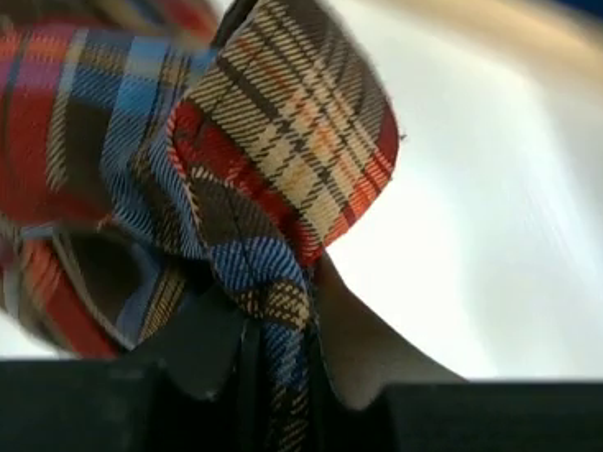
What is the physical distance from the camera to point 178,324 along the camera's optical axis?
0.311 ft

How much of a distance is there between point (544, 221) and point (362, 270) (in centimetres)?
14.7

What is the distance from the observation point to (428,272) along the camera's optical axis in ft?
1.515

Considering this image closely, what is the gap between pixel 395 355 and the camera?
0.273ft

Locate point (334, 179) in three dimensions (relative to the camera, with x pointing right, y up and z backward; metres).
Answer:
(0.006, 0.009, -0.121)

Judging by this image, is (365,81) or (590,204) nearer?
(365,81)

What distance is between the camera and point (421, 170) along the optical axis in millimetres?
463

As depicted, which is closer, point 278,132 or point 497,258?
point 278,132

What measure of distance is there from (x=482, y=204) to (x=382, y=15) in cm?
15.6

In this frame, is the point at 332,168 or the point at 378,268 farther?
the point at 378,268

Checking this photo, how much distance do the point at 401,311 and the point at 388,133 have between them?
1.113 ft

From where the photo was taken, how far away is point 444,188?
1.532ft

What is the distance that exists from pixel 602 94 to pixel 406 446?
49.7 cm

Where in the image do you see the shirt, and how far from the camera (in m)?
(56,110), 0.130 m

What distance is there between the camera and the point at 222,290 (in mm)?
107

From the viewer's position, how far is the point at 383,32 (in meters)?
0.460

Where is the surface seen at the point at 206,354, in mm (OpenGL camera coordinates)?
(-12, -16, -83)

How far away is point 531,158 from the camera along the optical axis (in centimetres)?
48.4
